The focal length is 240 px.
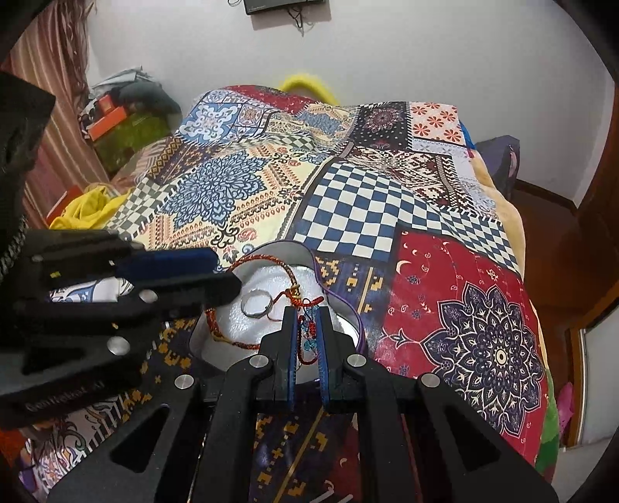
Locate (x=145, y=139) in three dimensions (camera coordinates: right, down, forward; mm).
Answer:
(-1048, -781, 1211)

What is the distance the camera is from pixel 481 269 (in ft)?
0.518

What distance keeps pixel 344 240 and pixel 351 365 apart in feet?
0.443

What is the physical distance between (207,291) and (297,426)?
89 millimetres

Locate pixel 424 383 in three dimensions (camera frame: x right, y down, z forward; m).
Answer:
(0.041, 0.042, 0.063)

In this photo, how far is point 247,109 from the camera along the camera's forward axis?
457 millimetres

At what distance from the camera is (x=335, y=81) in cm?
99.4

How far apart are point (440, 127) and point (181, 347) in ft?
1.974

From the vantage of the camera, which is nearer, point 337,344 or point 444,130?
point 337,344

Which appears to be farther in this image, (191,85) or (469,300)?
(191,85)

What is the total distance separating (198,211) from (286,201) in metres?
0.094

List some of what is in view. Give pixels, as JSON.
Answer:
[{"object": "silver ring", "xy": [255, 305]}, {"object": "red-and-gold braided cord bracelet", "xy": [232, 341]}]

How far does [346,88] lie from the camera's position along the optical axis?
1.013 metres

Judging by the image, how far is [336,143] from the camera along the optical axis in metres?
0.434

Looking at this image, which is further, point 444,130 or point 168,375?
point 444,130

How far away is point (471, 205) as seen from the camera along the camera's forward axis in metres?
0.262

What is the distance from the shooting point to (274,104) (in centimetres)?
52.7

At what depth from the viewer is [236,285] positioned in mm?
115
